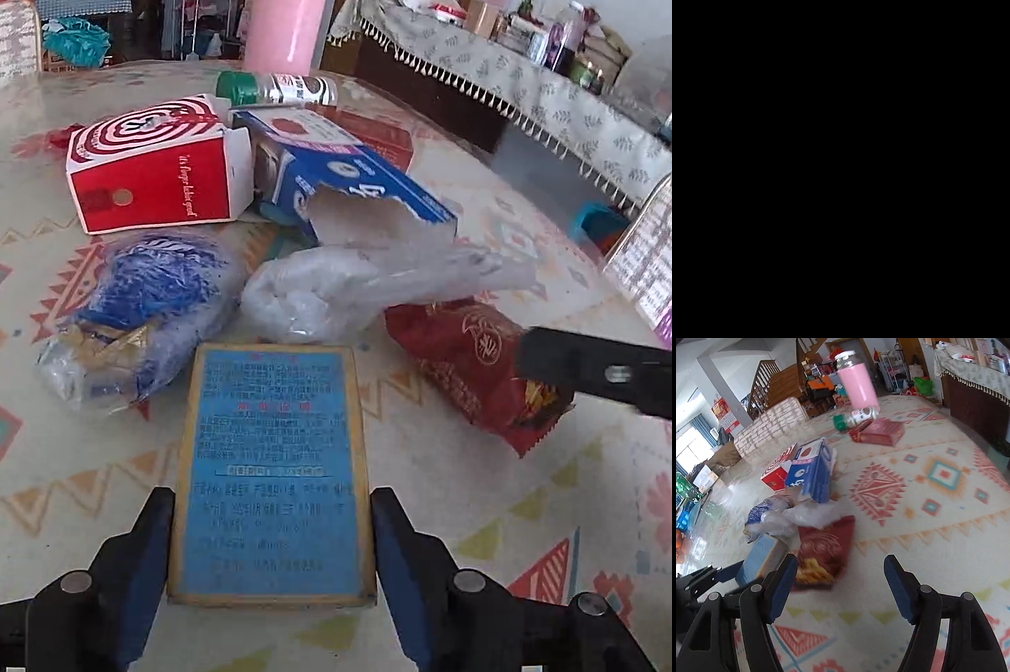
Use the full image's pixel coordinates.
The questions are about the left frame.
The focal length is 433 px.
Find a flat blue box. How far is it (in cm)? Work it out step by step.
Position in the image: (271, 454)
Edges: (178, 474), (367, 474)
Span in the image = 367 − 178 = 189 px
True span ≈ 5.3 cm
Depth = focal length × true span ÷ span in the image = 433 × 5.3 ÷ 189 = 12.1 cm
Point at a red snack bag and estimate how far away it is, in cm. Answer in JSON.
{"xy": [474, 369], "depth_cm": 14.4}
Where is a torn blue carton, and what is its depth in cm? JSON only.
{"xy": [348, 187], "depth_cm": 16.0}
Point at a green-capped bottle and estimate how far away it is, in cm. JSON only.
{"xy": [278, 89], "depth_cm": 30.4}
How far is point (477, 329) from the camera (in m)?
0.145
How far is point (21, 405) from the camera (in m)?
0.139
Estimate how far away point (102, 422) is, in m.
0.142
